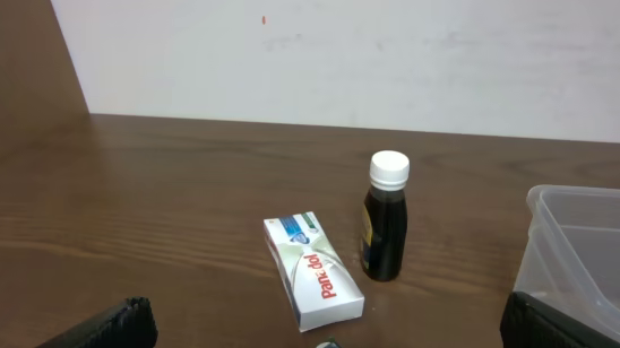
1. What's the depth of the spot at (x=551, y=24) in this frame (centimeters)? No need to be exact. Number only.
47
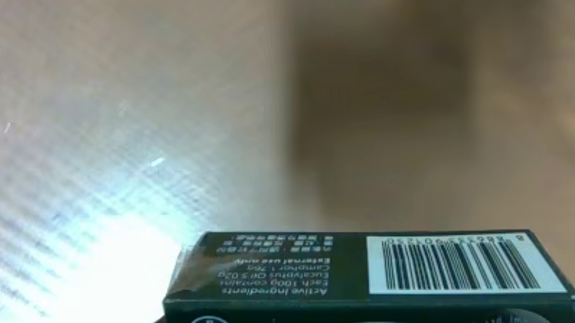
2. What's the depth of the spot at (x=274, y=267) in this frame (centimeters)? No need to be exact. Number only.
8
